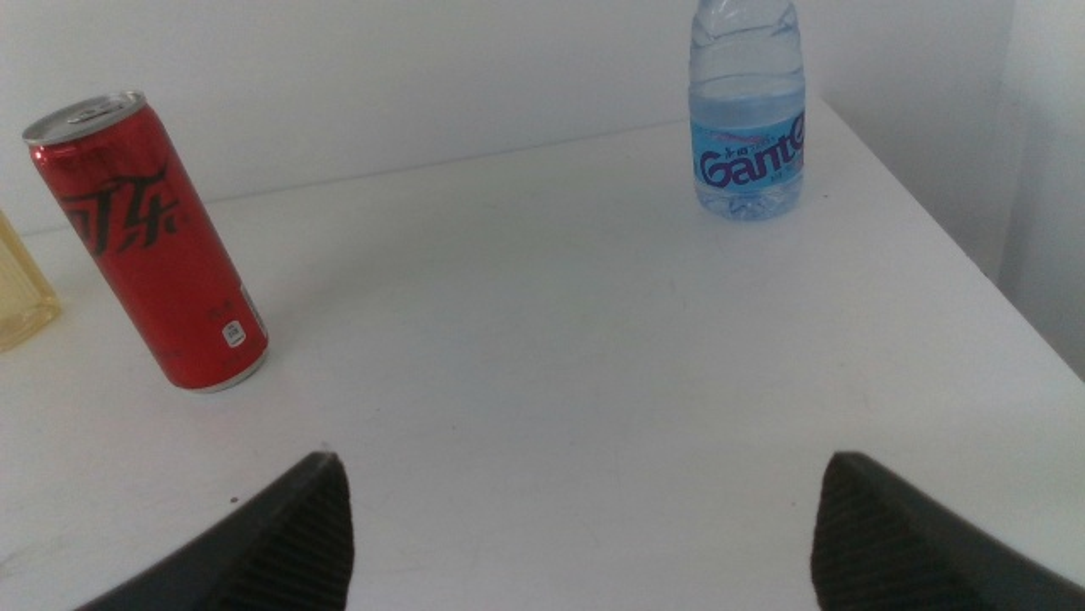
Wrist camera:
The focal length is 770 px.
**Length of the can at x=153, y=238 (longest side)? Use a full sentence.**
End to end, the can at x=153, y=238 spans about 15.5 cm.

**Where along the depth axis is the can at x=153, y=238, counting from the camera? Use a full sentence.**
The can at x=153, y=238 lies at roughly 36.7 cm from the camera.

